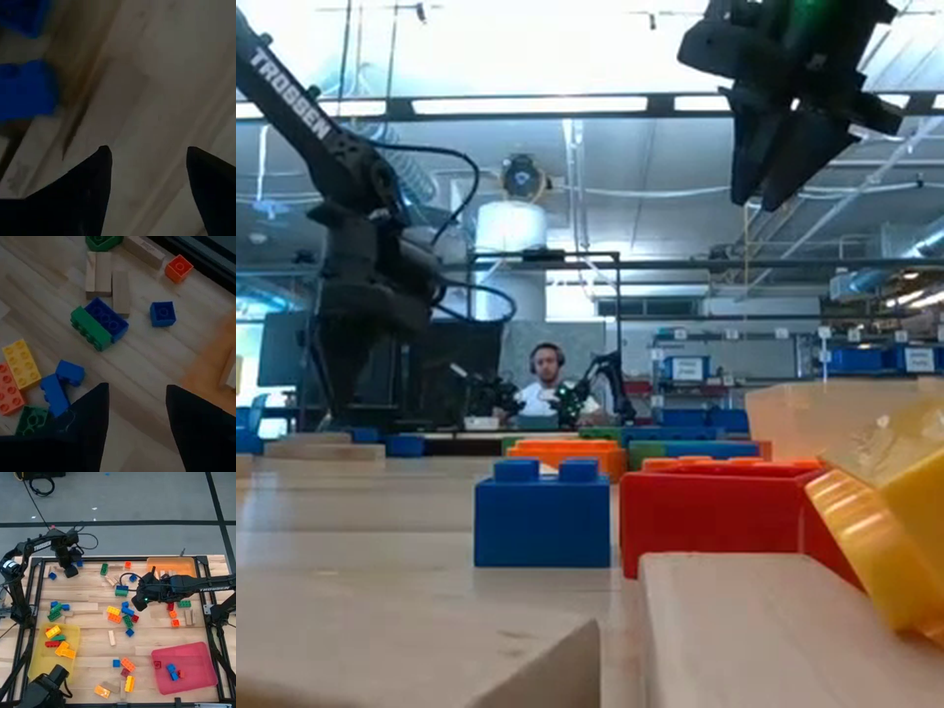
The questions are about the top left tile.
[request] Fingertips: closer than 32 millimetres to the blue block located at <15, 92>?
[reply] No
